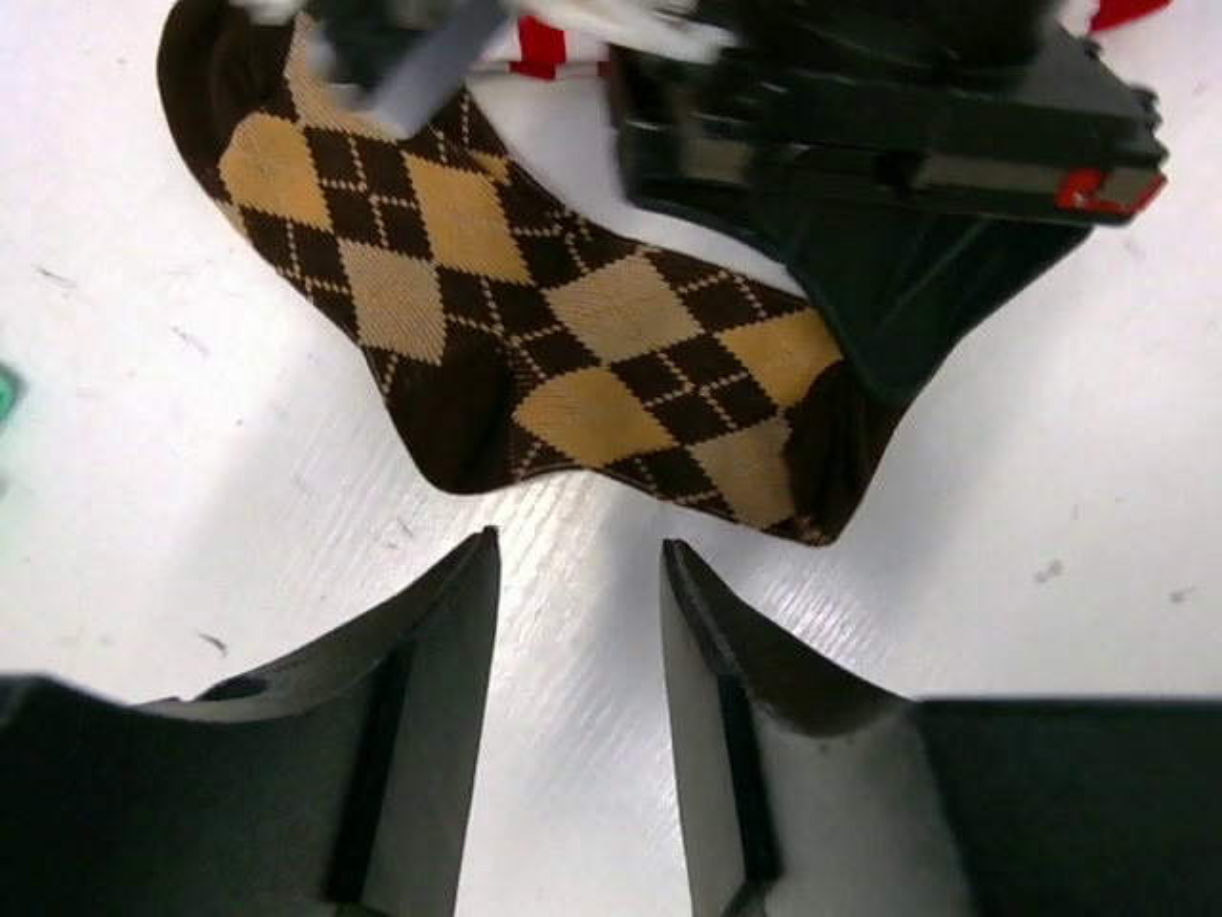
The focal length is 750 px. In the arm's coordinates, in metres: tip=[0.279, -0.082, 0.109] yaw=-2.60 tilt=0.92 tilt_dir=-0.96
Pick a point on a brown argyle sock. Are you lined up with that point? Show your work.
Brown argyle sock: at (537, 342)
Where the gripper would land, going straight down: (617, 528)
Error right in the image ≈ -0.026 m
Error up in the image ≈ 0.061 m
Image right, in the arm's axes = (cos(yaw), sin(yaw)) = (cos(-2.60), sin(-2.60)) = (-0.857, -0.516)
Image up, in the arm's axes = (-sin(yaw), cos(yaw)) = (0.516, -0.857)
Move = error right × image right + error up × image up = -0.026 × (-0.857, -0.516) + 0.061 × (0.516, -0.857) = (0.054, -0.039) m
Goal = tip + move = (0.279, -0.082) + (0.054, -0.039) = (0.333, -0.121) m
Distance to move = √(0.054² + (-0.039)²) = 0.067 m
Lined up (within 0.02 m)? 0.067 ≥ 0.02, so no
